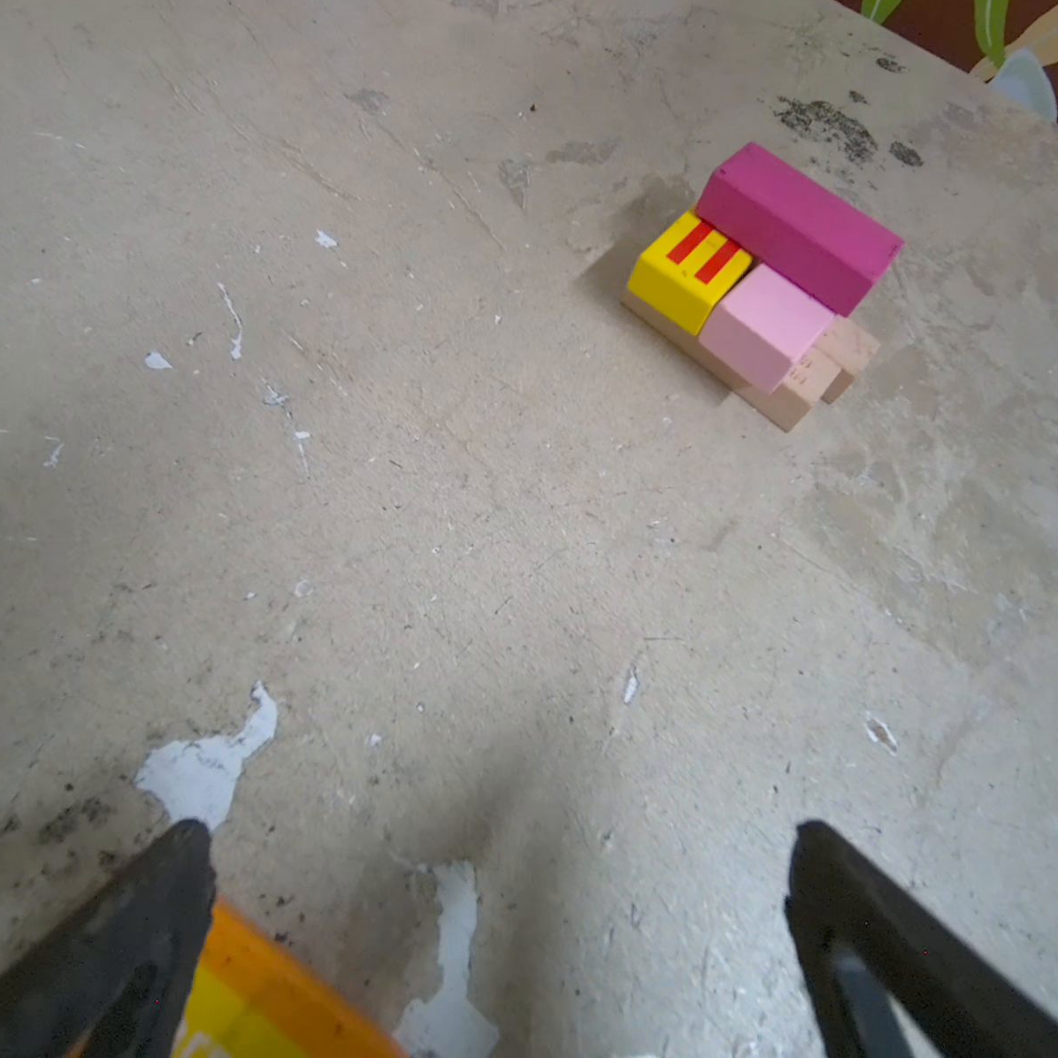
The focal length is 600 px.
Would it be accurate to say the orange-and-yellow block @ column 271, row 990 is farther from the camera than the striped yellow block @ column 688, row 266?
No.
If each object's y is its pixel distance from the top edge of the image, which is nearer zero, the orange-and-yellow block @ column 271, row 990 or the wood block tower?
The wood block tower.
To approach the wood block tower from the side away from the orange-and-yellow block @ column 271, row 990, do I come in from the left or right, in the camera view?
Right.
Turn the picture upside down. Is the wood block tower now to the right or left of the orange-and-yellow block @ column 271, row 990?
Left.
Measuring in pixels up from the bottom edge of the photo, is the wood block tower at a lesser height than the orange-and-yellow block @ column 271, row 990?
No.
